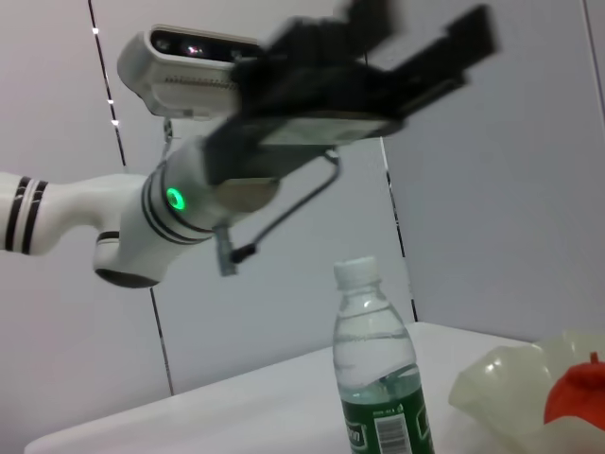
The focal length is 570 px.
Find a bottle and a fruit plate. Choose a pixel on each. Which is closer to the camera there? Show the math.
Bottle: pixel (374, 355), depth: about 40.0 cm
Fruit plate: pixel (503, 390), depth: about 50.6 cm
Depths: 40.0 < 50.6
Closer: bottle
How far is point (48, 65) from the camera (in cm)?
76.7
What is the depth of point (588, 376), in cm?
41.6
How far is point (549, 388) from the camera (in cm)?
51.2
